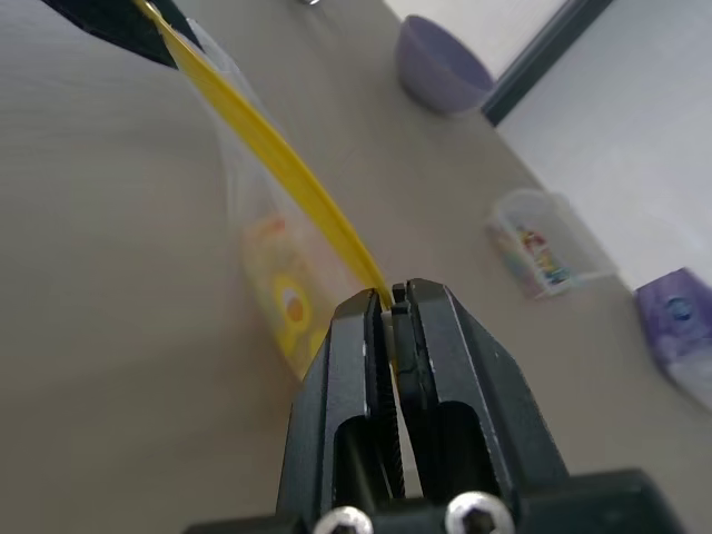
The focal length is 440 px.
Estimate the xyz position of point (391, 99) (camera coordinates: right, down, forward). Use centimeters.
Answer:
(4.3, -18.5, 49.2)

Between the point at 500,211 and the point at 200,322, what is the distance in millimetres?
316

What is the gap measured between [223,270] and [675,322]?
1.596 ft

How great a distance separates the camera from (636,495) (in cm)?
4.5

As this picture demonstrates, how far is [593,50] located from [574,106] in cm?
9.0

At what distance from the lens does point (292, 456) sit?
0.204ft

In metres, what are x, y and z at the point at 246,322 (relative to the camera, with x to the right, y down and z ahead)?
(-0.051, 0.028, 0.213)

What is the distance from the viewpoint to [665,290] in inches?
19.63

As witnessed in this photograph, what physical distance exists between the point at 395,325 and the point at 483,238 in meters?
0.353

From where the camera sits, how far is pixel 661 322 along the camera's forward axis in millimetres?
482

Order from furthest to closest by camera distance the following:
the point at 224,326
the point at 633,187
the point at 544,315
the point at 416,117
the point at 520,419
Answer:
1. the point at 633,187
2. the point at 416,117
3. the point at 544,315
4. the point at 224,326
5. the point at 520,419

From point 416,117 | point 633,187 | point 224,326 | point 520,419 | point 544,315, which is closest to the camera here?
point 520,419

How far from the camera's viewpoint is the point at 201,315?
202mm

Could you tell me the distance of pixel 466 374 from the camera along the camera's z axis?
0.215 ft

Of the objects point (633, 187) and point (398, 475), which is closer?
point (398, 475)

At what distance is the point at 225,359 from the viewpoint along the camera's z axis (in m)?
0.195

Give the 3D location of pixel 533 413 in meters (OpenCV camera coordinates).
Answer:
(0.025, 0.021, 0.062)

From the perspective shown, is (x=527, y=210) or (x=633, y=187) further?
(x=633, y=187)

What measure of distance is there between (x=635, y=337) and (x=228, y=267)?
458 mm

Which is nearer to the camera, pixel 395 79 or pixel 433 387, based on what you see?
pixel 433 387

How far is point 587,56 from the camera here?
74.3 cm

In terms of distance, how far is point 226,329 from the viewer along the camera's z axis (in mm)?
204

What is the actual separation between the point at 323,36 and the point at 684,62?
0.561m
